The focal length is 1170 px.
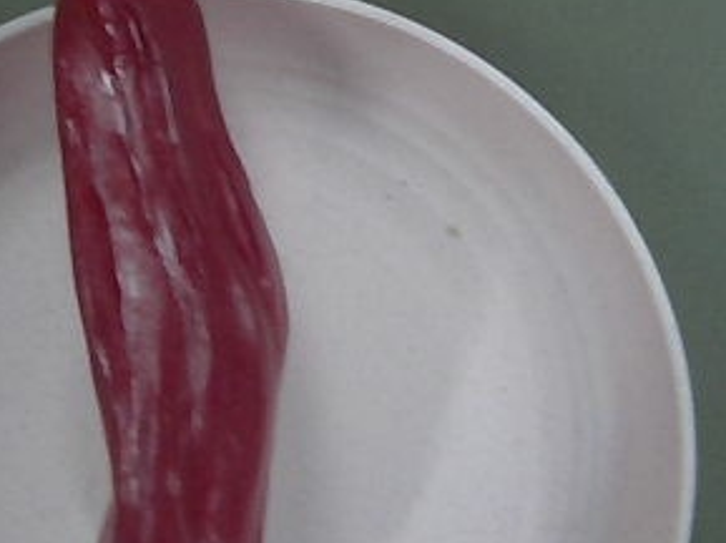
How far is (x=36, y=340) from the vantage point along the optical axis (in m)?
0.251

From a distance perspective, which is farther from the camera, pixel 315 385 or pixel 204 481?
pixel 315 385

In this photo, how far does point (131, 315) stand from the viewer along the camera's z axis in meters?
0.211

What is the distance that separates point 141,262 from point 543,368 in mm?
99

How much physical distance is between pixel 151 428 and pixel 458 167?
91 millimetres

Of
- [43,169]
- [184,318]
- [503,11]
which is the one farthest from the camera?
[503,11]

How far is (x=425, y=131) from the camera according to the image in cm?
25.7

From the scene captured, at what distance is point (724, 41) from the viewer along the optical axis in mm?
278

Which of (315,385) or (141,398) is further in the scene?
(315,385)

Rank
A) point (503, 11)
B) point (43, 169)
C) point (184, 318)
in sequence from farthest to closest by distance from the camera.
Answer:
1. point (503, 11)
2. point (43, 169)
3. point (184, 318)

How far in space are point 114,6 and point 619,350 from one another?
130 millimetres

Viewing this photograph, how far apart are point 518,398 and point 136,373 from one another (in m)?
0.093

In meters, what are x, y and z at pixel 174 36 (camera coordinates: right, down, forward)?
(-0.035, -0.044, 0.214)

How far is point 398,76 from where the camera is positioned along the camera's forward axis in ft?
0.821

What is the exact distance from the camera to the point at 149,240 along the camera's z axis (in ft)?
0.692

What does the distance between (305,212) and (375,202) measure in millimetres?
16

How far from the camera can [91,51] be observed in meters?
0.209

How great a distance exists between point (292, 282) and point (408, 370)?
3.3 cm

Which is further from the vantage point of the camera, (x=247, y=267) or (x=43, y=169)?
(x=43, y=169)

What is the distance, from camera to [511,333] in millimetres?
265

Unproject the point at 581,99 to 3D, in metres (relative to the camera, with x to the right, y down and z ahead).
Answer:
(0.051, -0.040, 0.273)

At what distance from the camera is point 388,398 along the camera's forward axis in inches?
10.46

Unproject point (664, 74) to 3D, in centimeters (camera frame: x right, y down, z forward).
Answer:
(7.1, -4.7, 27.6)
